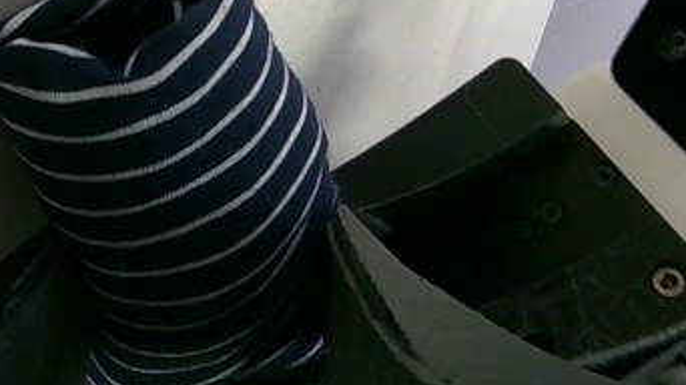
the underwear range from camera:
11 cm
